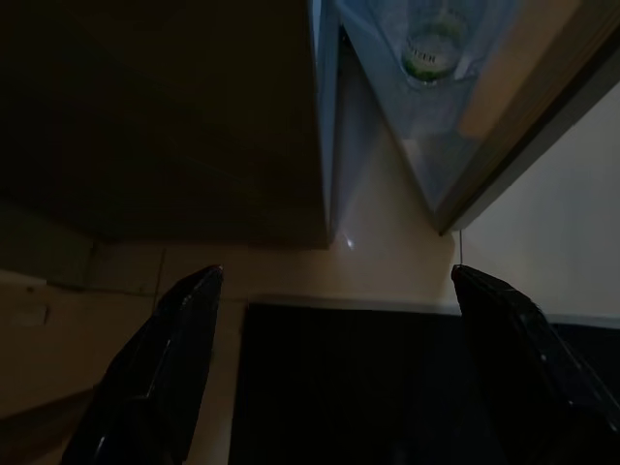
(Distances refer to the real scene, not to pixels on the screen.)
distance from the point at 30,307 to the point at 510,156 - 940 millimetres.
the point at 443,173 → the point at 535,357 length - 591 millimetres.
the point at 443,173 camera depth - 624 millimetres.
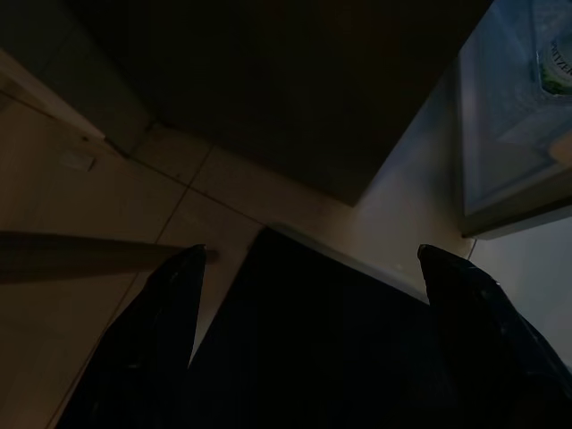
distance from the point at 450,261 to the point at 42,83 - 646 millimetres.
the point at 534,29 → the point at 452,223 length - 429 millimetres.
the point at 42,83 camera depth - 541 millimetres.
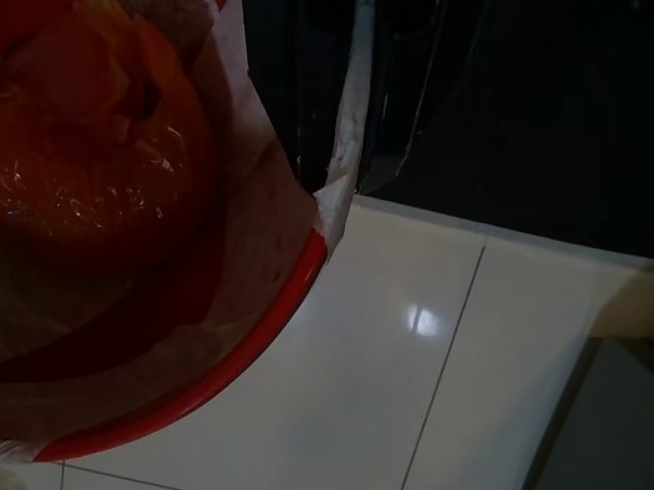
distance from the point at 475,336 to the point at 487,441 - 201 millimetres.
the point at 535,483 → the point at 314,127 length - 975 millimetres.
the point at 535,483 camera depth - 869 millimetres.
